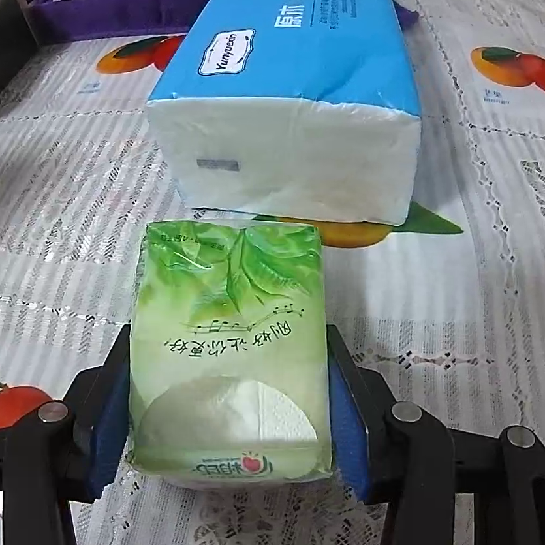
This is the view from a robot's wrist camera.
Which 3D move takes the green tissue pack @ (230, 403) to the blue tissue package @ (284, 105), stated as camera left/right, up/down and forward/back distances? (in millimeters) Count right and up and forward as positive.
Answer:
16, 78, 18
Is the green tissue pack skinnier than 24 millimeters?
Answer:
no
